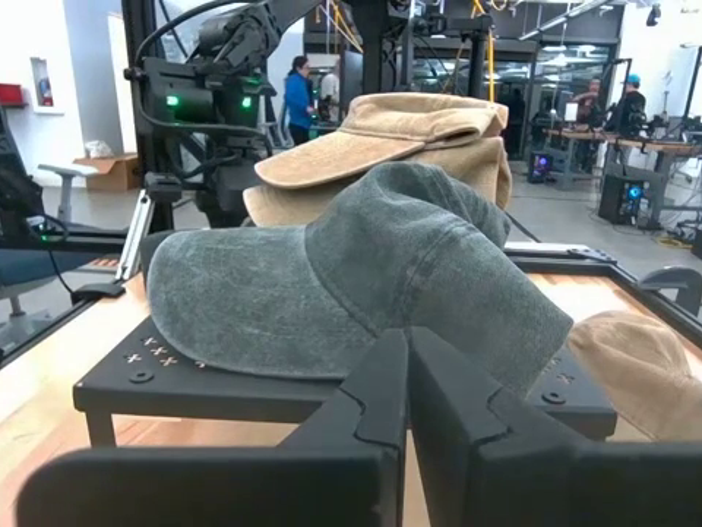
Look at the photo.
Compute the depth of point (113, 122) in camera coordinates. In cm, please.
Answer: 515.7
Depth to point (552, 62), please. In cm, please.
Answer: 524.4
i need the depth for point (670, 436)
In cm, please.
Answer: 34.8
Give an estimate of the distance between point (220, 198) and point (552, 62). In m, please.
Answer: 5.716
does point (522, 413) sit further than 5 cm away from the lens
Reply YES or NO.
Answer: YES.
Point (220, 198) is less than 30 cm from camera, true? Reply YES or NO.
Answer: NO.
